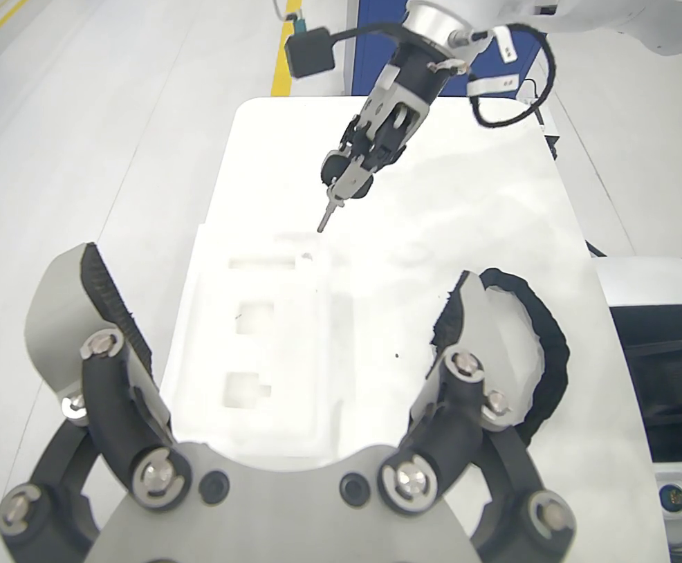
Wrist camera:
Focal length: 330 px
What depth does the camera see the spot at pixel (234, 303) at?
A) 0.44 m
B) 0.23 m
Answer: A
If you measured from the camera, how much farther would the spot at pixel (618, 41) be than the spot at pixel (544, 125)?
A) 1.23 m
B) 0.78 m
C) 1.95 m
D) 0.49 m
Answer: D
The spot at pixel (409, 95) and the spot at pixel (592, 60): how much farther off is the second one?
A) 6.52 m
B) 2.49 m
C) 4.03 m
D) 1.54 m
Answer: D
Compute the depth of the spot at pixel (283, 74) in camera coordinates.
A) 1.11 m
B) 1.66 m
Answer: B
